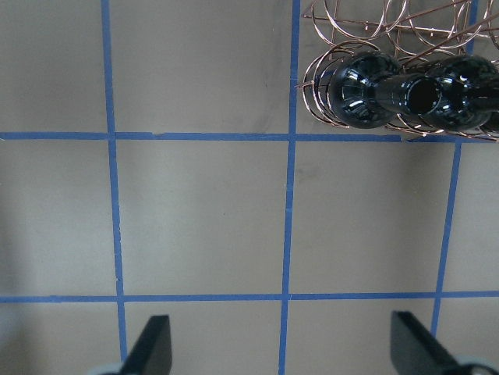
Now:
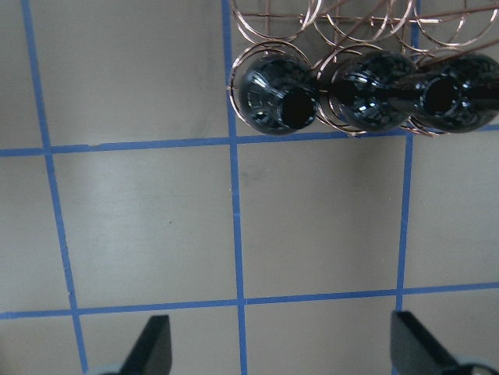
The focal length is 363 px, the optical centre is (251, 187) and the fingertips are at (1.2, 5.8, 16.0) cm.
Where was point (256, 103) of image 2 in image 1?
[348, 96]
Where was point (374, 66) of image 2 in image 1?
[459, 68]
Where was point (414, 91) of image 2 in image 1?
out of view
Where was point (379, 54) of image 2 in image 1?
[458, 58]
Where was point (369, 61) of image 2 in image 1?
[452, 64]
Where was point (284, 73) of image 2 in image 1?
[379, 68]
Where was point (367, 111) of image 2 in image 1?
[449, 110]
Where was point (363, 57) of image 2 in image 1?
[444, 61]
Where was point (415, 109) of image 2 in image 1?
out of view
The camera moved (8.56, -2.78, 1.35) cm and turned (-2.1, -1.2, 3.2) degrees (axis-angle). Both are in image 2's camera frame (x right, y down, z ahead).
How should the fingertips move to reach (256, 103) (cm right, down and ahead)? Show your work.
Match in image 1: (348, 96)
Lens distortion: small
Without the rotation = (348, 96) rotated by (2.1, 1.2, -3.2) degrees = (352, 76)
Disparity in x = 352 - 256 = 96 px
Pixels from centre = 352 - 251 = 101 px
Depth = (focal length * move right - pixels from centre * move ahead) / disparity = (363 * 8.56 - 101 * 1.35) / 96 = (3107.28 - 136.35) / 96 = 2970.93 / 96 = 30.9 cm
Right of the camera = (x - centre x) * depth / focal length = (256 - 251) * 30.9 / 363 = 0.4 cm
Down from the camera = (y - centre y) * depth / focal length = (103 - 187) * 30.9 / 363 = -7.2 cm
From the fingertips = (right, down, depth) - fingertips = (0.4, -7.2, 30.9) - (1.2, 5.8, 16.0) = (-0.8, -13.0, 14.9) cm
If I closed now, would that point be between the fingertips? no
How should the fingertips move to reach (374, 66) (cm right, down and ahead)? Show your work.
Match in image 1: (459, 68)
Lens distortion: small
Without the rotation = (459, 68) rotated by (2.1, 1.2, -3.2) degrees = (465, 40)
Disparity in x = 465 - 374 = 91 px
Pixels from centre = 465 - 251 = 214 px
Depth = (focal length * move right - pixels from centre * move ahead) / disparity = (363 * 8.56 - 214 * 1.35) / 91 = (3107.28 - 288.9) / 91 = 2818.38 / 91 = 31.0 cm
Right of the camera = (x - centre x) * depth / focal length = (374 - 251) * 31.0 / 363 = 10.5 cm
Down from the camera = (y - centre y) * depth / focal length = (66 - 187) * 31.0 / 363 = -10.3 cm
From the fingertips = (right, down, depth) - fingertips = (10.5, -10.3, 31.0) - (1.2, 5.8, 16.0) = (9.3, -16.1, 15.0) cm
If I closed now, would that point be between the fingertips? no
